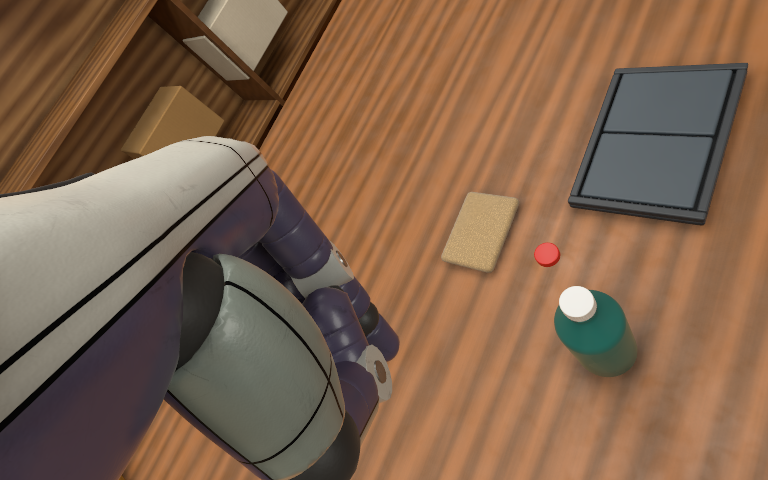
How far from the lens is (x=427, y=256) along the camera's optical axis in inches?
32.87

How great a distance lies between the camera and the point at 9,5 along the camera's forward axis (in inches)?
53.88

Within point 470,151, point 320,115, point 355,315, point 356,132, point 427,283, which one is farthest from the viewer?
point 320,115

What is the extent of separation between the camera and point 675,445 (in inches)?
21.10

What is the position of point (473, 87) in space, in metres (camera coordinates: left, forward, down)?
(-0.187, 0.958, -0.319)

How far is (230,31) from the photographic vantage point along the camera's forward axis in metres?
1.684

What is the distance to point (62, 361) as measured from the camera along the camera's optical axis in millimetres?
53

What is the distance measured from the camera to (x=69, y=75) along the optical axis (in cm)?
151.2

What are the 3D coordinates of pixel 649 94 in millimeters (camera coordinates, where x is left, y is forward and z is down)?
(-415, 717, -228)

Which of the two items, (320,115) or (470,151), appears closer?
(470,151)

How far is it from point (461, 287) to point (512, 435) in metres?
0.240

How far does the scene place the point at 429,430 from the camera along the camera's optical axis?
69.5cm

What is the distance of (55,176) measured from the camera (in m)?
1.535

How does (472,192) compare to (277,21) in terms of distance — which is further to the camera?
(277,21)

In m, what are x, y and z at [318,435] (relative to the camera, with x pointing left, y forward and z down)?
(0.013, 0.092, 0.039)

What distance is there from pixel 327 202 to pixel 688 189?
27.00 inches

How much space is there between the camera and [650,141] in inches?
26.91

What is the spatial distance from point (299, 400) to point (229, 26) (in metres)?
1.868

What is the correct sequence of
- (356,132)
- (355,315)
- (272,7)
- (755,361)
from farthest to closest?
(272,7) > (356,132) > (755,361) > (355,315)

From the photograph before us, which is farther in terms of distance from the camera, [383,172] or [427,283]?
[383,172]

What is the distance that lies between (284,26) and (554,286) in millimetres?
1885

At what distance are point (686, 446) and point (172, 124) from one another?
164.2 cm

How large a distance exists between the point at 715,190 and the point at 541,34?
47.3cm
